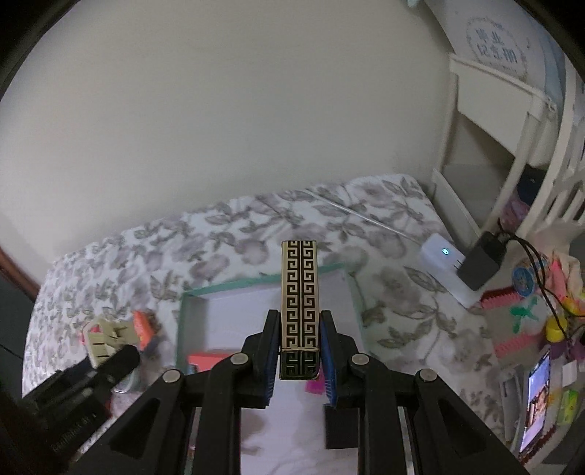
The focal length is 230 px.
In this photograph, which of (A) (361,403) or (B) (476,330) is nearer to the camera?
(A) (361,403)

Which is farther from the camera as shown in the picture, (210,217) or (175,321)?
(210,217)

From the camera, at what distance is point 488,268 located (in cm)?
19.0

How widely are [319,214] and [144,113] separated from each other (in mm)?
390

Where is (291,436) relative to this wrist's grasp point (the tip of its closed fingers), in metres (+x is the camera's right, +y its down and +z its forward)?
(-0.006, 0.165, 0.064)

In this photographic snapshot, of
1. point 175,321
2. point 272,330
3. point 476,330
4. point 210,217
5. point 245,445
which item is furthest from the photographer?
point 210,217

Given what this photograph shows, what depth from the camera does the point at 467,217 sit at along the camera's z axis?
32.8 cm

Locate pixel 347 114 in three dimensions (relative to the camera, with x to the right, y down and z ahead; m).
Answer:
(0.091, -0.255, 0.338)

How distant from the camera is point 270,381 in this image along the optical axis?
7.6 cm

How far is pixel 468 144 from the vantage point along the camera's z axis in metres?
0.364

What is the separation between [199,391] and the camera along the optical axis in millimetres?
64

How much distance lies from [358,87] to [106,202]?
2.046ft

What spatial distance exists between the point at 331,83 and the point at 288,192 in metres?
0.224

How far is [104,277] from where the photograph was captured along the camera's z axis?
0.381 m

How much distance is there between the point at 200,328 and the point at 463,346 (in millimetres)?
359

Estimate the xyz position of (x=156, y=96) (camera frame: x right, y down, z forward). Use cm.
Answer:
(-25.0, -28.7, 26.5)

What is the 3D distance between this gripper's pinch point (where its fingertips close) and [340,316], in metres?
0.156

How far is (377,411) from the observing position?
0.052 metres

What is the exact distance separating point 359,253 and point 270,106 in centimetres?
28.5

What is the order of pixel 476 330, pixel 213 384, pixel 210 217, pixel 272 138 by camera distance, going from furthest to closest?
pixel 210 217 > pixel 272 138 > pixel 476 330 > pixel 213 384

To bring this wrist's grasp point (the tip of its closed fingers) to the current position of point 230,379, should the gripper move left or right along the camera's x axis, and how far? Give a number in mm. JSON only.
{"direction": "left", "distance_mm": 24}

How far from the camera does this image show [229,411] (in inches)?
2.08

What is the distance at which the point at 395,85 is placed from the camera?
287 millimetres

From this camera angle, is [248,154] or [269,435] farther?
[248,154]

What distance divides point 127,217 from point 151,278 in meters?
0.241

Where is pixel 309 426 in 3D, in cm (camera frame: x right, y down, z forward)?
(1.4, 18.9, 19.9)

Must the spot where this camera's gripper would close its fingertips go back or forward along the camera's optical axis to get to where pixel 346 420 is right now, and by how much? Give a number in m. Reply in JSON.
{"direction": "forward", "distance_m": 0.047}
